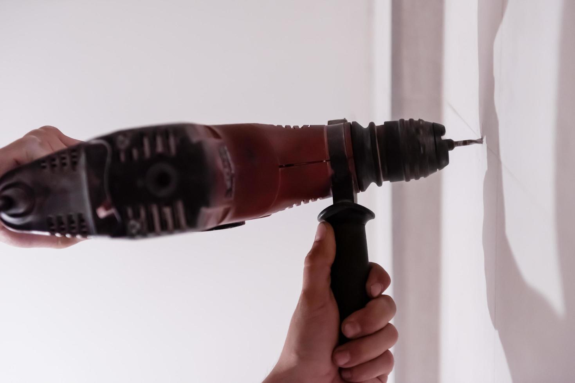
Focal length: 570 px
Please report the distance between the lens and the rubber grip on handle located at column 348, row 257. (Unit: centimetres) Relative to the camera, the rubber grip on handle located at column 348, row 257 sits at a depth of 47.2 cm.
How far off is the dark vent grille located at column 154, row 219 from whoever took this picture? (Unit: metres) From the viewpoint of this photo, the dark vent grille located at column 154, row 219 is 0.377 m away.
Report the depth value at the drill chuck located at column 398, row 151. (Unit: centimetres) The drill chuck located at column 398, row 151 is at a depth of 45.0 cm.
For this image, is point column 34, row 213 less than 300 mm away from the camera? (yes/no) No.
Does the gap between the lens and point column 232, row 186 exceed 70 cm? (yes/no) No.
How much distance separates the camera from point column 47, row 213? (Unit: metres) In camera coordinates, point column 47, row 213 has a depth of 0.393 m.
